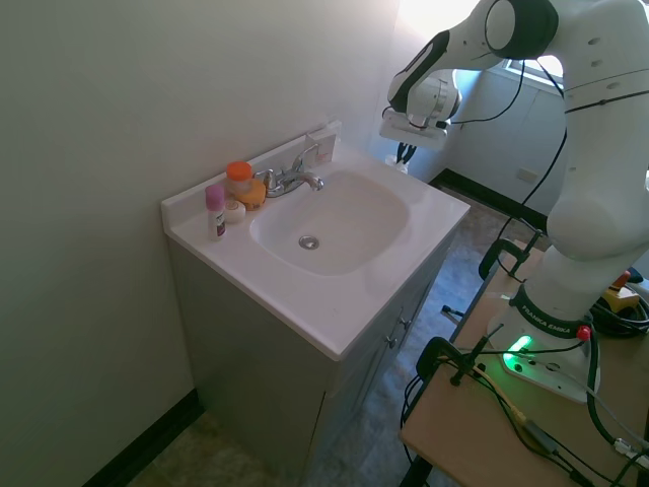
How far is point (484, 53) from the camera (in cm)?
78.1
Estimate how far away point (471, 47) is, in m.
0.787
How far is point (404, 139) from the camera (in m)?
1.187
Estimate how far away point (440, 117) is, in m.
1.017
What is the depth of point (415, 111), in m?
1.000
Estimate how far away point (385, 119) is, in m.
1.154
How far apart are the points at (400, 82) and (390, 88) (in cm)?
3.8
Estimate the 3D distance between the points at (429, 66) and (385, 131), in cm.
32.1
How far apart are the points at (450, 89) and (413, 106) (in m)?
0.099
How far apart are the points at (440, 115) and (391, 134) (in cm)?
19.6
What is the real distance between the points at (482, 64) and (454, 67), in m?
0.056
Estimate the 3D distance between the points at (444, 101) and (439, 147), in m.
0.218
